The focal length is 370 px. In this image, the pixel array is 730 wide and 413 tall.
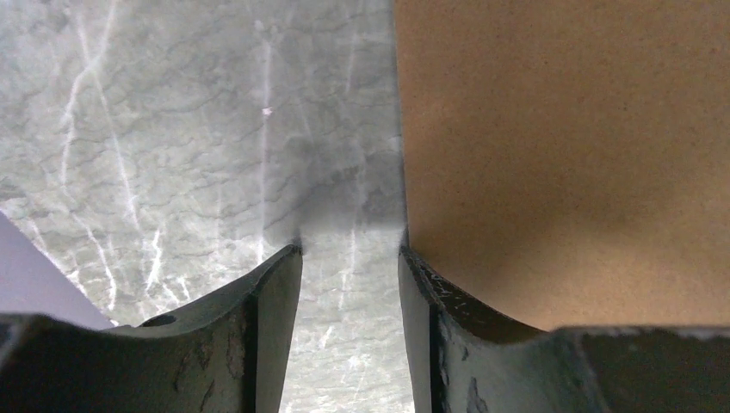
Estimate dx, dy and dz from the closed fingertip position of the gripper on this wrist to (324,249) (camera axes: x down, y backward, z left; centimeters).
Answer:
(-0.1, -0.3, 1.0)

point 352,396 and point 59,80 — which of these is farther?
point 352,396

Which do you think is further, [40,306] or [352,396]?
[352,396]

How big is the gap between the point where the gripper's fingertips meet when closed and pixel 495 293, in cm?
6.1

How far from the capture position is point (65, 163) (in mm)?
134

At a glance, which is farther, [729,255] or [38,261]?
[38,261]

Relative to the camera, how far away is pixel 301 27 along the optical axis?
0.337ft

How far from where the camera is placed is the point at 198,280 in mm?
169

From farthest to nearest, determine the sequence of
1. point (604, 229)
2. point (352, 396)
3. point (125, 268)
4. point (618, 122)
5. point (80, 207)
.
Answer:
point (352, 396) > point (125, 268) > point (80, 207) > point (604, 229) > point (618, 122)

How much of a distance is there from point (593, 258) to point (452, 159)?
0.066 m

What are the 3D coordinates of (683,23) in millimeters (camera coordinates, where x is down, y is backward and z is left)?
(-47, -93, -80)

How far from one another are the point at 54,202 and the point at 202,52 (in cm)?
9.5

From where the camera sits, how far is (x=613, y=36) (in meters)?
0.095

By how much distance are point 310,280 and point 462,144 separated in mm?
89

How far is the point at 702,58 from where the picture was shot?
0.095 metres

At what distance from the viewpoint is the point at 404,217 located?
0.140 meters

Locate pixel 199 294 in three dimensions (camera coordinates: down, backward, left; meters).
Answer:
(0.041, -0.175, 0.078)

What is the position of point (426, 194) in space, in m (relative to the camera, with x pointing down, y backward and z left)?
(-0.005, -0.129, -0.022)

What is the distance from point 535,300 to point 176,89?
0.151 m

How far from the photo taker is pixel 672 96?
100mm

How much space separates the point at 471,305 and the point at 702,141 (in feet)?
0.283

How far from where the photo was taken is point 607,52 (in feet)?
0.317

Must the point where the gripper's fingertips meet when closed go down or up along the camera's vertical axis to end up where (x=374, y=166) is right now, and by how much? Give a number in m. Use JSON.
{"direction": "up", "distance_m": 0.032}

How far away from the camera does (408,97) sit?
11.2cm

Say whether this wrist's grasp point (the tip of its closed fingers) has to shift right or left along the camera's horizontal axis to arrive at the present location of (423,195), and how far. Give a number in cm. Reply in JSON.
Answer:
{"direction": "right", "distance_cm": 2.7}

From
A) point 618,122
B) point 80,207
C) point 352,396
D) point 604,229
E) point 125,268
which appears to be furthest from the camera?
point 352,396

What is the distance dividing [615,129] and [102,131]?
0.536ft
